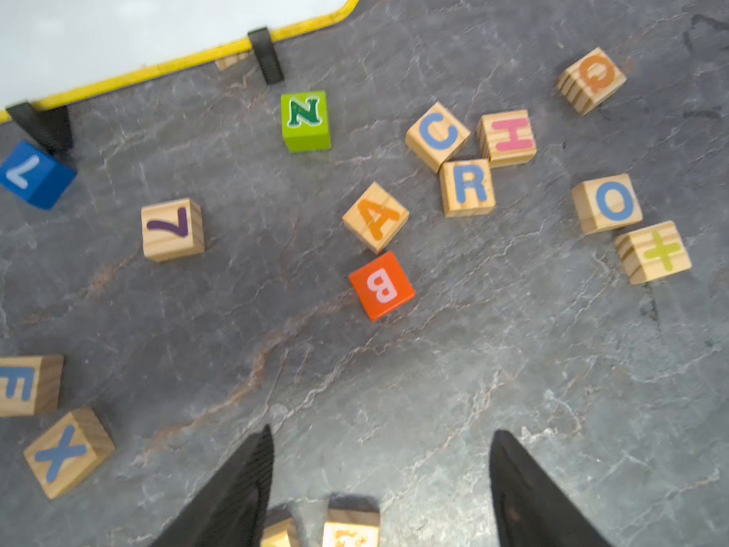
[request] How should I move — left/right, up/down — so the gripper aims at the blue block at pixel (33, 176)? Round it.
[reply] left: 8 in; up: 2 in
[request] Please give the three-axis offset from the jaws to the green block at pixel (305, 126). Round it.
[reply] left: 2 in; up: 3 in; forward: 6 in
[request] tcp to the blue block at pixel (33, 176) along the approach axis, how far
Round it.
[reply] ~6 in
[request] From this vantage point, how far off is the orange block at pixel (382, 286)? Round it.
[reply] ~8 in
